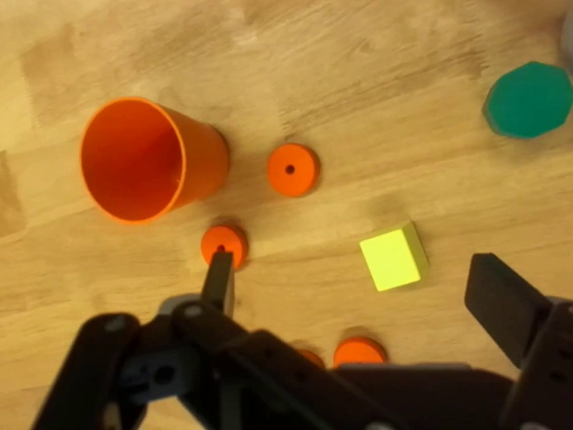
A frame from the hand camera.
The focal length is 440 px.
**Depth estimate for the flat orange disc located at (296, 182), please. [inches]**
12.1 in

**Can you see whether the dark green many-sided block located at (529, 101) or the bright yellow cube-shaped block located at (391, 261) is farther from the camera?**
the bright yellow cube-shaped block

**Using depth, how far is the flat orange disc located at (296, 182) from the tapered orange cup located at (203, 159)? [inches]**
2.7 in

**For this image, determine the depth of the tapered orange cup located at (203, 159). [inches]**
10.9 in

